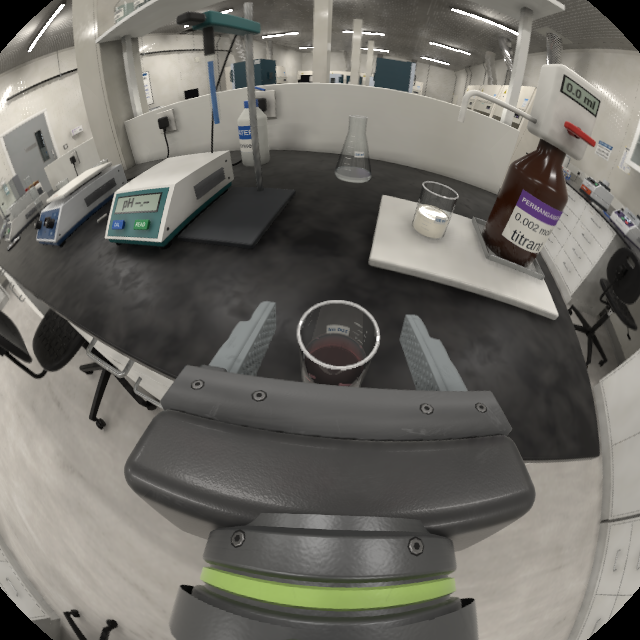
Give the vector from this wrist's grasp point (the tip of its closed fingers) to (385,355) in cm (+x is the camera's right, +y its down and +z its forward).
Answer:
(4.8, 3.2, 6.3)

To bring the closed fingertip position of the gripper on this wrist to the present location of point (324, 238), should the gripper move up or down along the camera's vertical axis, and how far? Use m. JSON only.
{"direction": "up", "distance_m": 0.113}

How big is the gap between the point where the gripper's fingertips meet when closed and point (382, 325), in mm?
98

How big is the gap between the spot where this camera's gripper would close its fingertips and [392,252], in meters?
0.177

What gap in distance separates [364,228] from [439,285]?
0.463ft

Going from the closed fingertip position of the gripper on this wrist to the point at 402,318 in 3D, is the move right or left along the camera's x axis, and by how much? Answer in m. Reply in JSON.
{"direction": "right", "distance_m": 0.073}

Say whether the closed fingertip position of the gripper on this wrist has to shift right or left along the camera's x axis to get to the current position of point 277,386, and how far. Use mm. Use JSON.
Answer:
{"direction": "left", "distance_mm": 26}

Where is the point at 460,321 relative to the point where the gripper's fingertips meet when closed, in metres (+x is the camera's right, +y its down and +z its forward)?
(0.145, 0.001, 0.089)

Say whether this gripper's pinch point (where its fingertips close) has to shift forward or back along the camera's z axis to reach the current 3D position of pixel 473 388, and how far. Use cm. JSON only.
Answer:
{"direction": "forward", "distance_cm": 4.1}

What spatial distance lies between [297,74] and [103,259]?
1393.7 cm

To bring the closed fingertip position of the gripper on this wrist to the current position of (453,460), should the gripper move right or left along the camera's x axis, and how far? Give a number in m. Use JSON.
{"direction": "right", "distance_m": 0.021}

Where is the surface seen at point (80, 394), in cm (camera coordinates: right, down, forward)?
(-140.1, 43.6, 94.6)

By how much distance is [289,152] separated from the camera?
0.602m

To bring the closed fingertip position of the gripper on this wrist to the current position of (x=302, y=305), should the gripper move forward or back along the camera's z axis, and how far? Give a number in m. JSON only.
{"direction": "forward", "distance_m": 0.097}

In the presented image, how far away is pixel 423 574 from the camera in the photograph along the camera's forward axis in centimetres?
2.4

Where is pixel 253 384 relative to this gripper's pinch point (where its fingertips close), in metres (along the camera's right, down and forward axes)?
(-0.034, 0.019, -0.089)

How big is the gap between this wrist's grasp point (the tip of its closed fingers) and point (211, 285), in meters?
0.186

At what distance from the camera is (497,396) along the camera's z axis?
19.8cm

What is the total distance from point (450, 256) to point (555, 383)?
21.8cm

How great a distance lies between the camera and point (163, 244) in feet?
1.010
